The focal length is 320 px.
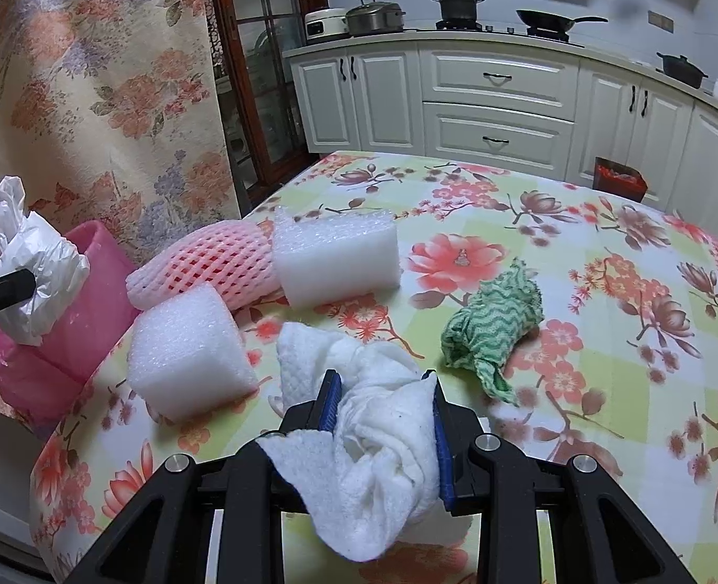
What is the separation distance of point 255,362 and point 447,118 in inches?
61.49

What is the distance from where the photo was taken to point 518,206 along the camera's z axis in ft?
0.959

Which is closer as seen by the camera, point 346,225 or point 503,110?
point 346,225

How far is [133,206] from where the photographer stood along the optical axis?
41.5cm

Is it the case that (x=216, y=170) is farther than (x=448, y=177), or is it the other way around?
(x=216, y=170)

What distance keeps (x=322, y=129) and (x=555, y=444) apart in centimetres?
196.7

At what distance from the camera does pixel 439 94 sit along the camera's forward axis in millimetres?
1314

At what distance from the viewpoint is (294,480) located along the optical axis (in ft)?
0.222

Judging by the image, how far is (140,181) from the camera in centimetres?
43.0

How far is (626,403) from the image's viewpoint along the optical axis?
0.136 meters

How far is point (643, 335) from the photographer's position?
0.538 feet

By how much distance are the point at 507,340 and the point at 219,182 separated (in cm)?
61.9

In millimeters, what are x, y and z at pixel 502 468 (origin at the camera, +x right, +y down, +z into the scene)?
(33, 42, 63)

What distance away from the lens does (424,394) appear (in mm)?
97

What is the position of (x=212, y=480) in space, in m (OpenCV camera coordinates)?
(-0.039, 0.048, 0.068)

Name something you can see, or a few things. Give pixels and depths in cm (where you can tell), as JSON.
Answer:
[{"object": "floral table", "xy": [640, 427], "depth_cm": 12.3}, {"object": "crumpled white paper towel", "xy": [377, 453], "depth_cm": 7.9}, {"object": "green patterned cloth", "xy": [492, 322], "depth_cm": 15.7}, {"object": "pink foam net", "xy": [209, 265]}]

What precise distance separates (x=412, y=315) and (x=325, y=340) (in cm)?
10.0

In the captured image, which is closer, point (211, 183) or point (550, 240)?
point (550, 240)
